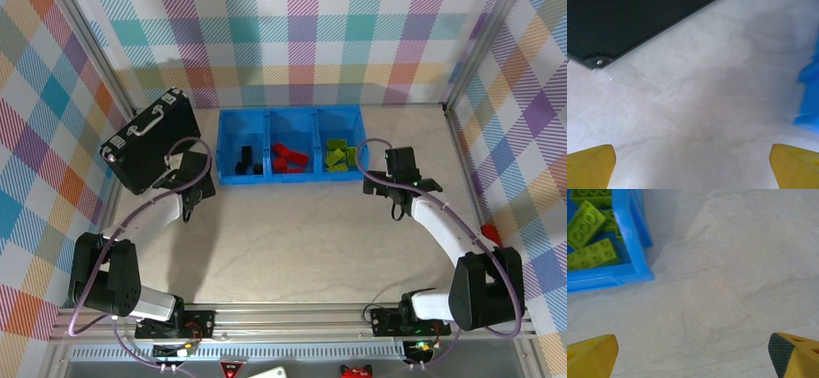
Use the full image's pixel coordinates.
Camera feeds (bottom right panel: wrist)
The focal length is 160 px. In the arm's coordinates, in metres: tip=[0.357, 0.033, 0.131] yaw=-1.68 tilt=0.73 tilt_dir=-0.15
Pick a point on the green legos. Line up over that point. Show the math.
Green legos: at (588, 240)
Where the gripper would land: (690, 334)
Error right in the image ≈ -0.143 m
Error up in the image ≈ 0.126 m
Image right, in the arm's axes = (cos(yaw), sin(yaw)) = (cos(-1.68), sin(-1.68)) = (-0.109, -0.994)
Image up, in the arm's axes = (-sin(yaw), cos(yaw)) = (0.994, -0.109)
Move = error right × image right + error up × image up = -0.143 × (-0.109, -0.994) + 0.126 × (0.994, -0.109) = (0.141, 0.128) m
Target = tip + move = (0.357, 0.033) + (0.141, 0.128) = (0.498, 0.161) m
Distance to move = √(0.141² + 0.128²) = 0.190 m
Lined up already (within 0.02 m)? 0.190 ≥ 0.02, so no
